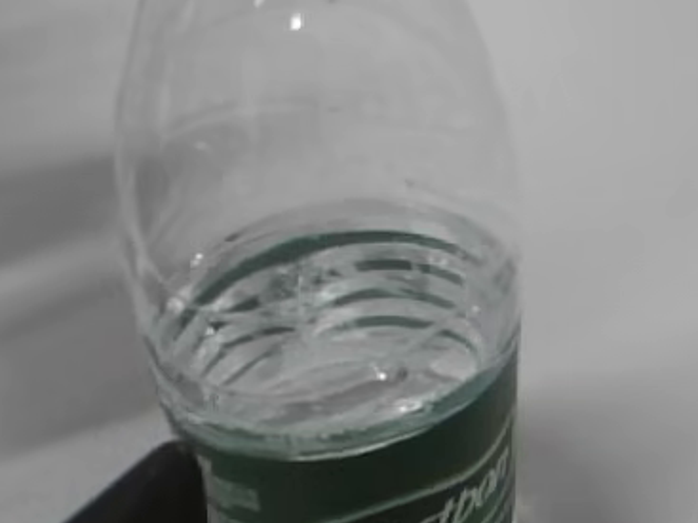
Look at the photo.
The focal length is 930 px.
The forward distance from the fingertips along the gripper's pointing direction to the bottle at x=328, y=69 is 34.3 cm.
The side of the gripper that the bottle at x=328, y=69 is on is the left.
